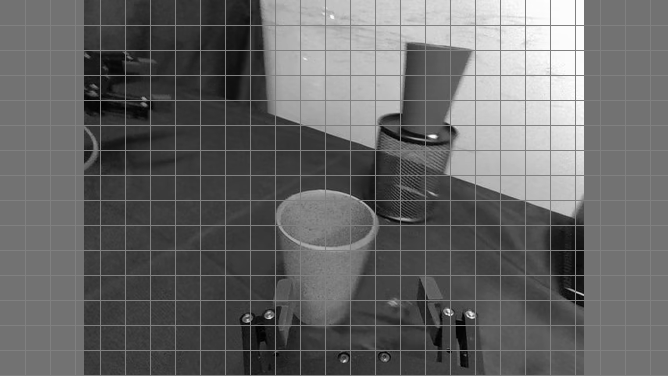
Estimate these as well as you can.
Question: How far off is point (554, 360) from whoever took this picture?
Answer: About 20.8 centimetres

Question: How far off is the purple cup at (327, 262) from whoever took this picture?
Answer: About 17.2 centimetres

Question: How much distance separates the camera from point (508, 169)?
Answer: About 64.7 centimetres

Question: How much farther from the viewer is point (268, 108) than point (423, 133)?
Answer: About 72.8 centimetres

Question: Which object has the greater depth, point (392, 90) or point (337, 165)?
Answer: Point (392, 90)

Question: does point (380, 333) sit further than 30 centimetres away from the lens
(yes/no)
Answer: No

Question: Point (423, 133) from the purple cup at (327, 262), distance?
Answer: About 19.4 centimetres

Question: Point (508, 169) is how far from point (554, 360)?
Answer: About 51.6 centimetres

